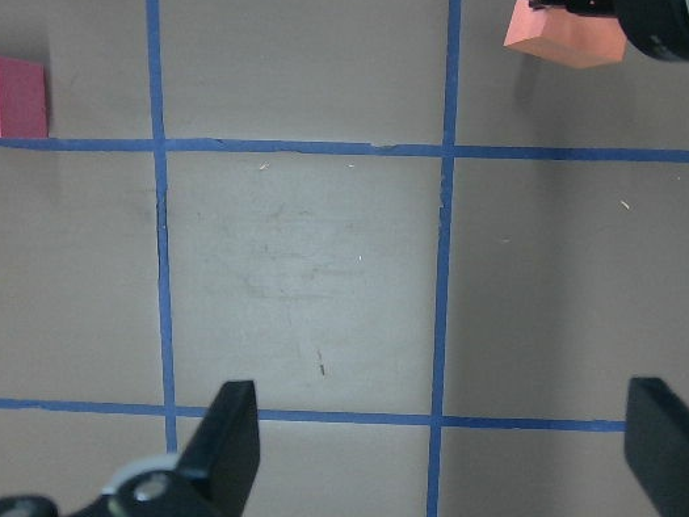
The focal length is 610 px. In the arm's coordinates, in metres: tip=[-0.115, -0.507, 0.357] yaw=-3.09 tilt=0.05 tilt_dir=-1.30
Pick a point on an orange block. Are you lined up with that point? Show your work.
Orange block: at (576, 41)
Spot straight below the gripper: (424, 219)
Error right in the picture ≈ 0.092 m
Error up in the picture ≈ 0.122 m
Picture right, in the arm's axes = (cos(yaw), sin(yaw)) = (cos(-3.09), sin(-3.09)) = (-0.999, -0.052)
Picture up, in the arm's axes = (-sin(yaw), cos(yaw)) = (0.052, -0.999)
Move = error right · picture right + error up · picture up = 0.092 · (-0.999, -0.052) + 0.122 · (0.052, -0.999) = (-0.086, -0.127) m
New position = tip + move = (-0.115, -0.507) + (-0.086, -0.127) = (-0.201, -0.634) m
Distance to move = √((-0.086)² + (-0.127)²) = 0.153 m
Lined up (within 0.02 m)? 0.153 ≥ 0.02, so no
